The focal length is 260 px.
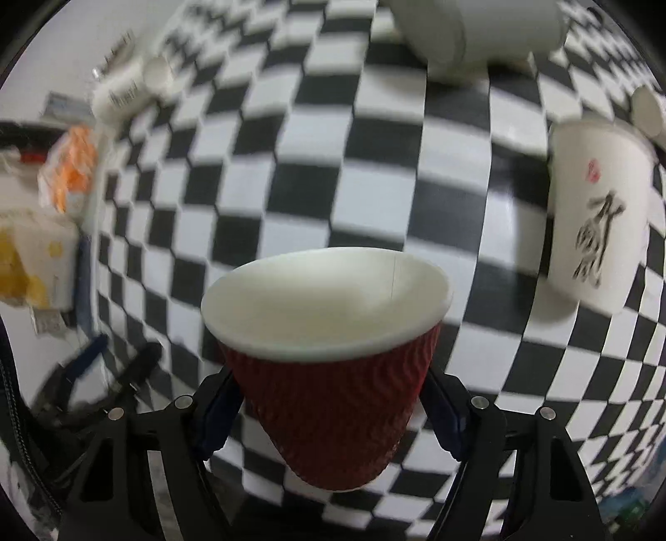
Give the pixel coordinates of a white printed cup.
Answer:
[595, 225]

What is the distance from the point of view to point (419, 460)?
0.519 feet

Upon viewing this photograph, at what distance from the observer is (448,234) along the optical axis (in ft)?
0.455

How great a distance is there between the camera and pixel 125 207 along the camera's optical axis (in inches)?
8.23

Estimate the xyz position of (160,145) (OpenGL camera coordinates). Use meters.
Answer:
(-0.170, 0.137, -0.188)

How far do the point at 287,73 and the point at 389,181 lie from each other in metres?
0.125

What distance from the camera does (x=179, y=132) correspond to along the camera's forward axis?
0.180m

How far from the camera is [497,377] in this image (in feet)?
0.453

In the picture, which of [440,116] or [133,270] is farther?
[133,270]

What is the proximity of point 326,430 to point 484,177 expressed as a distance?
0.157m

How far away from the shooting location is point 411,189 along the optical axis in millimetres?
141

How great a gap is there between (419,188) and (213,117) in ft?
0.579

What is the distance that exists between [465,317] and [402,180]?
0.091 meters

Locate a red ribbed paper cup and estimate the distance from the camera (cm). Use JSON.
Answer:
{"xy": [333, 400], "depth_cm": 6.4}

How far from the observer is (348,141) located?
0.480ft

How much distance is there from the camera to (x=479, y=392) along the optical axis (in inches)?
5.59

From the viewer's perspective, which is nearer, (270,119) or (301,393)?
(301,393)

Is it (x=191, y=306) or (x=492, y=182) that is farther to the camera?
(x=191, y=306)

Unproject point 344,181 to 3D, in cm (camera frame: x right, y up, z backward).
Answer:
(0.8, 6.2, -15.0)
